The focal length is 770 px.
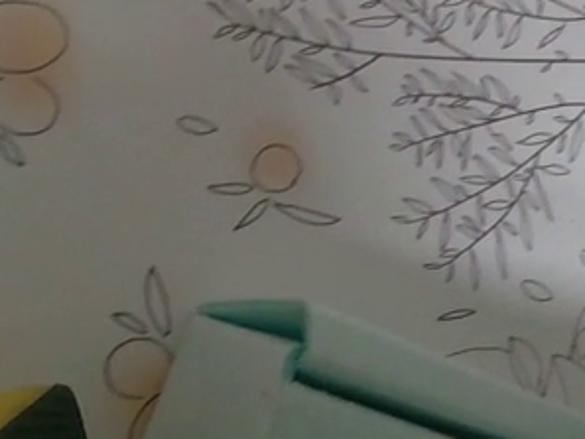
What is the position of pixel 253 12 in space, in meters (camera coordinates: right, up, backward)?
(-0.007, 0.035, -0.127)

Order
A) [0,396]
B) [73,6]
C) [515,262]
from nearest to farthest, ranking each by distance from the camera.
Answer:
[0,396] < [73,6] < [515,262]

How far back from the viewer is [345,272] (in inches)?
5.16

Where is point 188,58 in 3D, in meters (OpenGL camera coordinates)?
(-0.016, 0.026, -0.123)

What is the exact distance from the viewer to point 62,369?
11.4 cm

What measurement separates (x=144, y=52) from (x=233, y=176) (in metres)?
0.024

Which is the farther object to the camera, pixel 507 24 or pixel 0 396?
pixel 507 24

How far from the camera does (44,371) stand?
113 millimetres

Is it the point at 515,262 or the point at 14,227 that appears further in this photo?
the point at 515,262

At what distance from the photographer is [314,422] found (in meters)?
0.085

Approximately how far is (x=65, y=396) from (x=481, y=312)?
0.075 meters

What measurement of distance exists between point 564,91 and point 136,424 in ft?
0.332

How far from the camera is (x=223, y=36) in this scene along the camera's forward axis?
4.92 inches

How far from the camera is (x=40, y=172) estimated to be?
0.375 feet

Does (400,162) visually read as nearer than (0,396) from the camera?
No

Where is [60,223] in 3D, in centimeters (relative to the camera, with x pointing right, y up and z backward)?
(-3.3, 0.0, -11.5)

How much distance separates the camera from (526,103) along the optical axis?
14.7 centimetres

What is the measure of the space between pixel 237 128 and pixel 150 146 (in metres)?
0.014

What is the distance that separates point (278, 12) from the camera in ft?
0.422

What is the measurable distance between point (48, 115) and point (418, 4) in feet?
0.224

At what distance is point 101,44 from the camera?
11.8 cm

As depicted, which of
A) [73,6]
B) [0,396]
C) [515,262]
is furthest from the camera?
[515,262]
